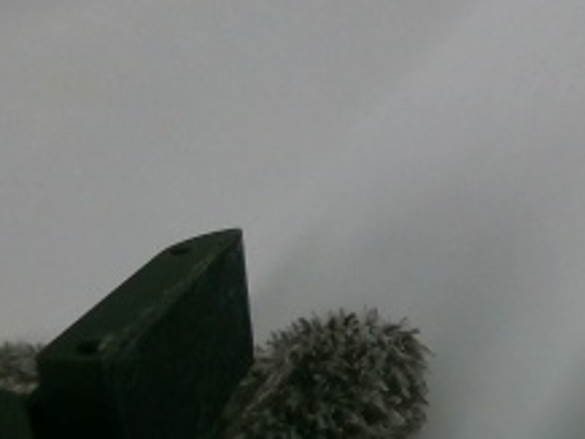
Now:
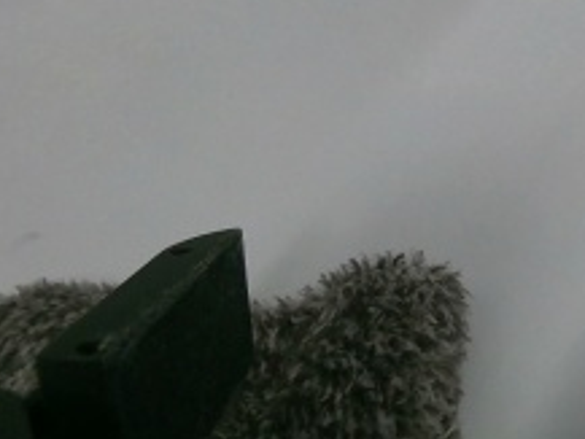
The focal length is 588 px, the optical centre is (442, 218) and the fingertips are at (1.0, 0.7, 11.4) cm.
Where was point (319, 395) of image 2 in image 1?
out of view
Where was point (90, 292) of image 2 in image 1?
[23, 355]
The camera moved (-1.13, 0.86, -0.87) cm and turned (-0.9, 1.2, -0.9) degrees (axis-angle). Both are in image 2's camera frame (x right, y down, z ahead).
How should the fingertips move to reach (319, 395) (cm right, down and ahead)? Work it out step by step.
Same point in image 1: out of view, so can't triangulate
Depth ≈ 10.5 cm
Right of the camera = (x - centre x) * depth / focal length = (319 - 442) * 10.5 / 588 = -2.2 cm
Down from the camera = (y - centre y) * depth / focal length = (395 - 218) * 10.5 / 588 = 3.2 cm
From the fingertips = (right, down, depth) - fingertips = (-2.2, 3.2, 10.5) - (1.0, 0.7, 11.4) = (-3.2, 2.5, -0.9) cm
Would the fingertips close on that exact spot? no
